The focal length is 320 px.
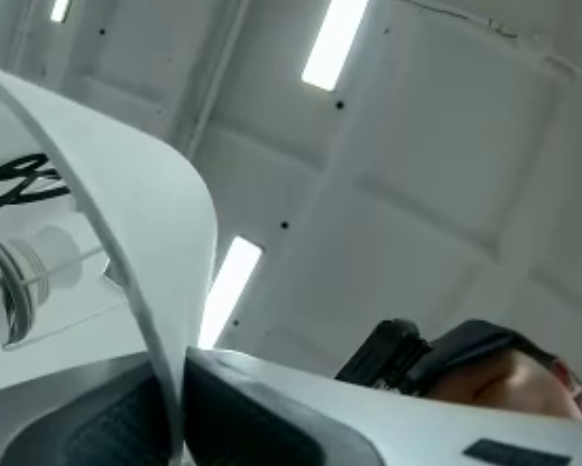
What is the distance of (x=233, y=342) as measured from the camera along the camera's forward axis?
2986mm

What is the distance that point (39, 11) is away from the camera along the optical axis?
2.327m

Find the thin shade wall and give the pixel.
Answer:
(131,218)

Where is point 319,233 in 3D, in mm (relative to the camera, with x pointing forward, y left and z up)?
(2688, -231, -1)

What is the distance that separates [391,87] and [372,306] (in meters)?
1.713

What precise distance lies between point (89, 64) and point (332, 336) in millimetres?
3697

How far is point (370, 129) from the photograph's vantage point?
2444mm

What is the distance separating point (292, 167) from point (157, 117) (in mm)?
1332

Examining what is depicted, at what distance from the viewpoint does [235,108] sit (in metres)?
2.554

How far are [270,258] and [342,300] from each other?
69.2 cm

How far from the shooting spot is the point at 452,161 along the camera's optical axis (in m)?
2.398

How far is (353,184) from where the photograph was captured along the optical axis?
2569 mm

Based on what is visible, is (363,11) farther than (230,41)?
No

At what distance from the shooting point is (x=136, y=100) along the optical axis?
2.634 metres

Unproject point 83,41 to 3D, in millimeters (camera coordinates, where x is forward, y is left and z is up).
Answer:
(2456, 2058, 2037)

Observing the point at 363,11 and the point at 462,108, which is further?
the point at 462,108

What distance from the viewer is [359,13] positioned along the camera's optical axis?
4.981 ft

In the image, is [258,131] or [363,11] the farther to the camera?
[258,131]
